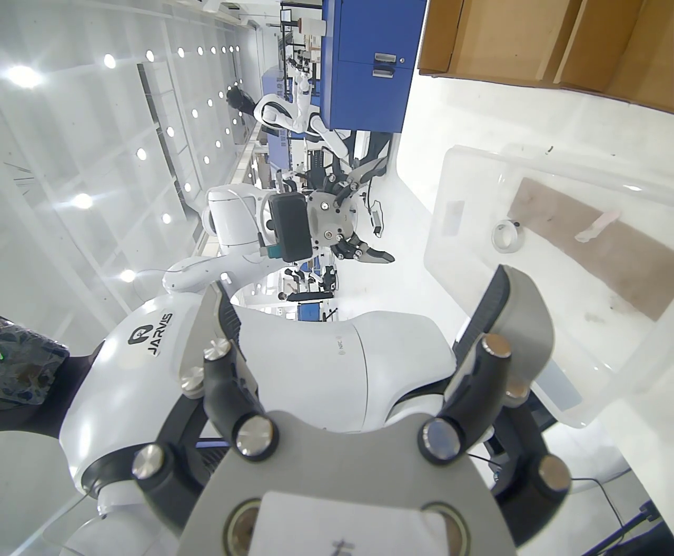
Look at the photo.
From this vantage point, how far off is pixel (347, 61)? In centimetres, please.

113.2 cm

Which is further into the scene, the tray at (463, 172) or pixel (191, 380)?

the tray at (463, 172)

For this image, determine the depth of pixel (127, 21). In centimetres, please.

367.5 cm

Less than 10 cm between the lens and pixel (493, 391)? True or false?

true

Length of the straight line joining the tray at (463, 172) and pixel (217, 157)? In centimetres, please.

761.4 cm

